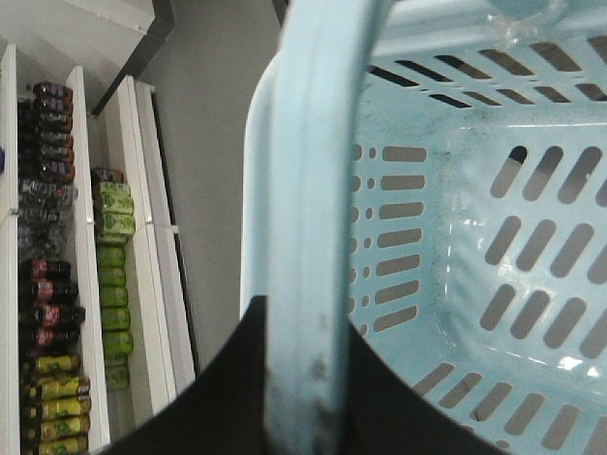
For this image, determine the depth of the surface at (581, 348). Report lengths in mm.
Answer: 277 mm
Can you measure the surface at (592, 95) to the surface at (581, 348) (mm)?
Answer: 140 mm
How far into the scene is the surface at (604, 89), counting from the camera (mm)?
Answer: 215 mm
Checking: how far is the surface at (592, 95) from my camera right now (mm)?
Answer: 228 mm
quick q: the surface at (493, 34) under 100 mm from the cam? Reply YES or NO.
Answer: NO
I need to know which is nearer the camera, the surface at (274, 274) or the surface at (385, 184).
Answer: The surface at (274, 274)
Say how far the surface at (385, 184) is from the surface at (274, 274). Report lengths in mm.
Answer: 219 mm
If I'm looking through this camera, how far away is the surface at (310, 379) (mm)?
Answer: 82 mm
